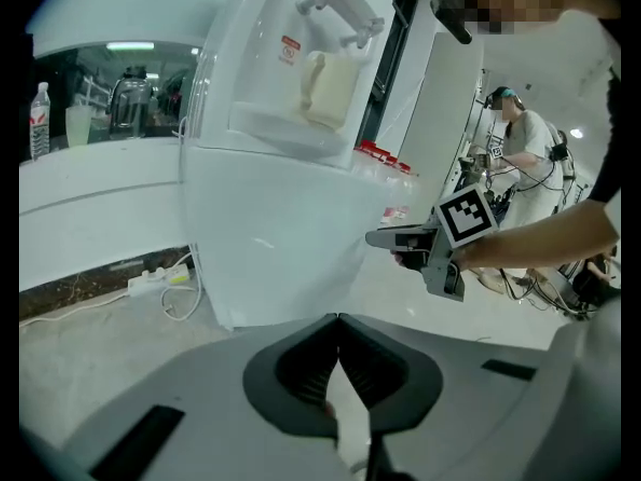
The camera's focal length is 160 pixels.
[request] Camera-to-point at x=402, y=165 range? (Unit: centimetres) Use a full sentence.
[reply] The scene depth at the point at x=402, y=165 is 74.3 cm.
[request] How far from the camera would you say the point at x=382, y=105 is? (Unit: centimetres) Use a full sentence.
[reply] The image puts the point at x=382, y=105 at a depth of 108.5 cm.
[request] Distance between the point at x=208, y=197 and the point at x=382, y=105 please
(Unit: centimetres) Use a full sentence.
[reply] Between the point at x=208, y=197 and the point at x=382, y=105, the distance is 158.0 cm.
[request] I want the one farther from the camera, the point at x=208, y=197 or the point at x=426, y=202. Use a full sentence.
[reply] Between the point at x=208, y=197 and the point at x=426, y=202, the greater distance from the camera belongs to the point at x=426, y=202.
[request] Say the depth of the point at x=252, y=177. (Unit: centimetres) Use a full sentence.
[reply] Measured from the camera, the point at x=252, y=177 is 19.5 cm away.
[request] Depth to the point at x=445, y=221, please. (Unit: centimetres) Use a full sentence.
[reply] The scene depth at the point at x=445, y=221 is 17.2 cm.
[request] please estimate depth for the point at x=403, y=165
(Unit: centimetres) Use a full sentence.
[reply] The scene depth at the point at x=403, y=165 is 74.2 cm.
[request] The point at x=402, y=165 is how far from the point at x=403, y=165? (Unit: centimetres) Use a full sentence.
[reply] The distance of the point at x=403, y=165 from the point at x=402, y=165 is about 0.6 cm.
